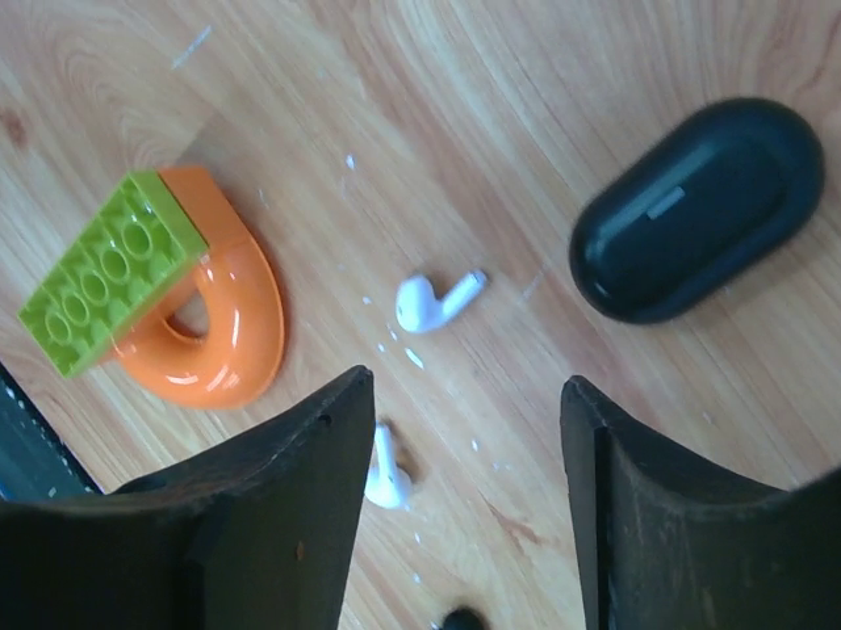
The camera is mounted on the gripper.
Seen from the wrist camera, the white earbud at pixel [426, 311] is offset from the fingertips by 0.014 meters to the left.
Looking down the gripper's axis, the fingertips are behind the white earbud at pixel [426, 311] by 0.036 meters.
